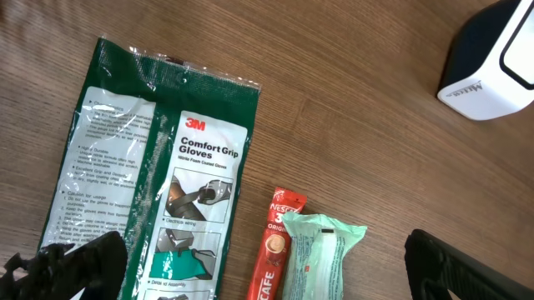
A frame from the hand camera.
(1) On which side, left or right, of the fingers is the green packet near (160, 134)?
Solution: With respect to the fingers, the green packet near (160, 134) is located on the left.
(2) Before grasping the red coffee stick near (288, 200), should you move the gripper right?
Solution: Yes.
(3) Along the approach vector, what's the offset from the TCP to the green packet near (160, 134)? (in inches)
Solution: Along the tool axis, the green packet near (160, 134) sits beyond the tool tip by 4.9 inches.
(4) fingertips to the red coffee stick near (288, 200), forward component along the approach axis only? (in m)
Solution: In the gripper's forward direction, the gap from the tips to the red coffee stick near (288, 200) measures 0.135 meters.
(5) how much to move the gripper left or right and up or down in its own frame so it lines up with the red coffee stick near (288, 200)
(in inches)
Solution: The in-plane displacement from the gripper axis to the red coffee stick near (288, 200) amounts to 0.8 inches right and 3.1 inches down.
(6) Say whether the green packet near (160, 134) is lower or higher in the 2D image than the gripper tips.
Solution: The green packet near (160, 134) is higher in the 2D image.
